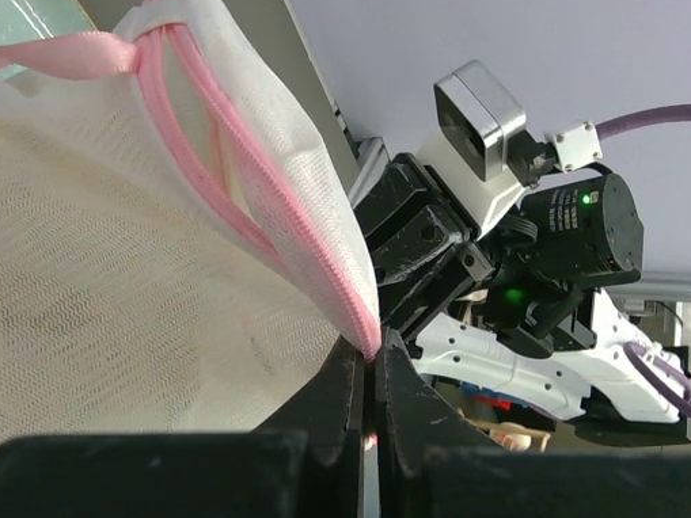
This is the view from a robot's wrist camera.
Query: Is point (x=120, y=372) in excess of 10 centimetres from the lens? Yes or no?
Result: yes
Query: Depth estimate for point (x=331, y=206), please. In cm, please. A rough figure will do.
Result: 13 centimetres
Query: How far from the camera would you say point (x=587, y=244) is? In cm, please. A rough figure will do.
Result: 29 centimetres
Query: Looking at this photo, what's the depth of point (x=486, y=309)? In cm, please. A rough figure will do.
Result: 37 centimetres
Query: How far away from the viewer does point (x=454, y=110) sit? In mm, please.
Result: 242 millimetres
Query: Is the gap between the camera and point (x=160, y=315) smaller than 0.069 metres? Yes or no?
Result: no
